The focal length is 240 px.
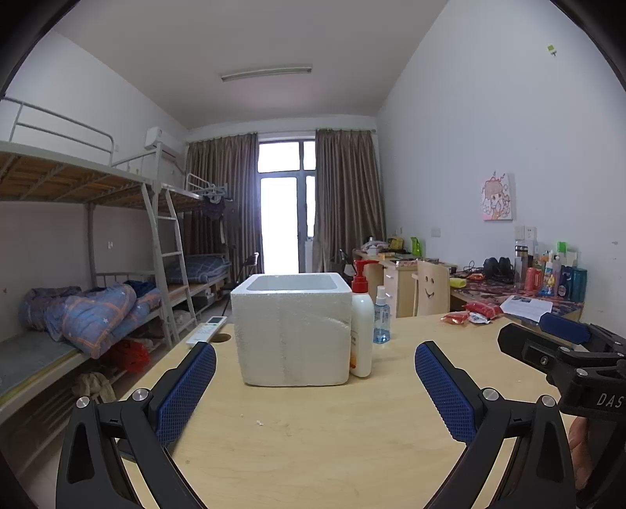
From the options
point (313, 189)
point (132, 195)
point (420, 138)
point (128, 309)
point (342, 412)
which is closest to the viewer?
point (342, 412)

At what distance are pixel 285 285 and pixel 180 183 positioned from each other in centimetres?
406.6

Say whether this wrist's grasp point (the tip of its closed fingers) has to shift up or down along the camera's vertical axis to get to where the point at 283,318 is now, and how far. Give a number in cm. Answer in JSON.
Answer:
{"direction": "down", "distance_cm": 3.1}

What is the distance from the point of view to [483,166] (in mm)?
1254

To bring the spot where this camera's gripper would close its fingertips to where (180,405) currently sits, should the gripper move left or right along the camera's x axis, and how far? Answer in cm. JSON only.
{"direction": "left", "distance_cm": 5.1}

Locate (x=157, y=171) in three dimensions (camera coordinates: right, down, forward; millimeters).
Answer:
(-1306, -842, 1563)

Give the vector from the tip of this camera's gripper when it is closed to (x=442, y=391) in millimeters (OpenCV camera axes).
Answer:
(52, 13, -51)

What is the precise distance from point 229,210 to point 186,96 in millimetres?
1963

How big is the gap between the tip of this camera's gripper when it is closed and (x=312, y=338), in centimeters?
22.4

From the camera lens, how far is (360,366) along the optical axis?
0.377 meters

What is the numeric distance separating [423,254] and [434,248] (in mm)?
240

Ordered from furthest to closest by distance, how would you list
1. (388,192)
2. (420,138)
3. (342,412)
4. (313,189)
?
1. (313,189)
2. (388,192)
3. (420,138)
4. (342,412)

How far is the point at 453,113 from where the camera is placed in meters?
1.428

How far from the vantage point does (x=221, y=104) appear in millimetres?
2846

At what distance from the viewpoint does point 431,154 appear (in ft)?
6.480

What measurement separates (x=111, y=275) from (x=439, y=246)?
3.112m

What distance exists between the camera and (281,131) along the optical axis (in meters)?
3.530

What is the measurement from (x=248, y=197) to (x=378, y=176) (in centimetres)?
213.6

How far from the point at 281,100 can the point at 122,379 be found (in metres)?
3.970

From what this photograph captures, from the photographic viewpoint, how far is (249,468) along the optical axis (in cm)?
19.1

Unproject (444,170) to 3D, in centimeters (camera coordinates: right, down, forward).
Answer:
(115.9, -90.9, 179.5)

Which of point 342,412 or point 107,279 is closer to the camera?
point 342,412

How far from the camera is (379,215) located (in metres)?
3.663

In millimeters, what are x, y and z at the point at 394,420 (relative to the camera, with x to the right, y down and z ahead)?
(106, 198, 267)

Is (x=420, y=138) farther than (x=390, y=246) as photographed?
No

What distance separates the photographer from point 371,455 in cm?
21.0

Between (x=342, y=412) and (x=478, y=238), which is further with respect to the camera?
(x=478, y=238)
